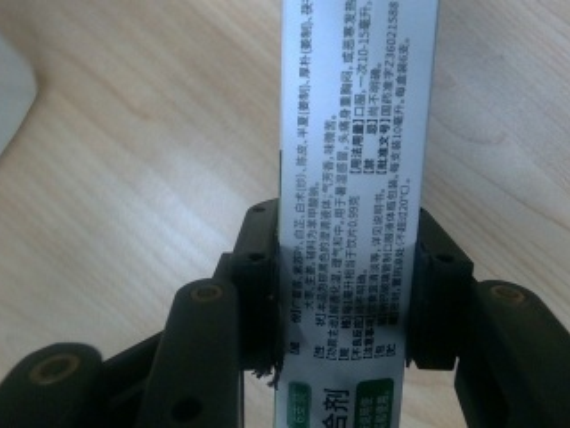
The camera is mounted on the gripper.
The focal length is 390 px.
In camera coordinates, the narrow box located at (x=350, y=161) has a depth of 7.8 cm.
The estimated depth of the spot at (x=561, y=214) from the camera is 16.5 cm.
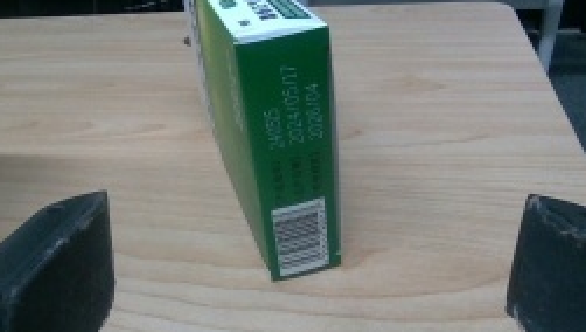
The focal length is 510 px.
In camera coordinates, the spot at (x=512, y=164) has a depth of 24.3 cm.
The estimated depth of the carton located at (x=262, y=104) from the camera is 15.0 cm.
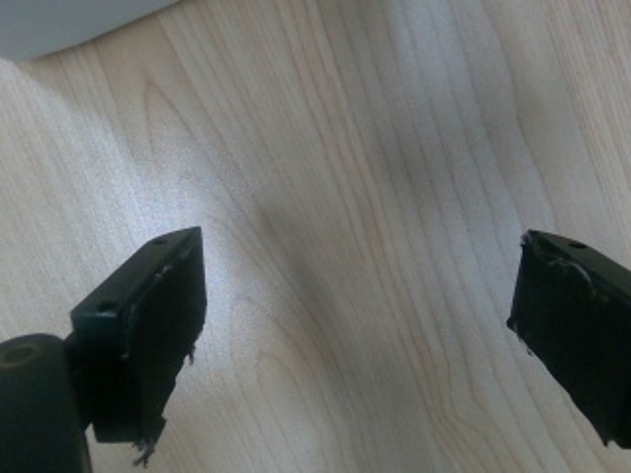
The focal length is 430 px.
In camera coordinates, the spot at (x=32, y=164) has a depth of 13.6 cm.
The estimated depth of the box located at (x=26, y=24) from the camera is 11.0 cm.
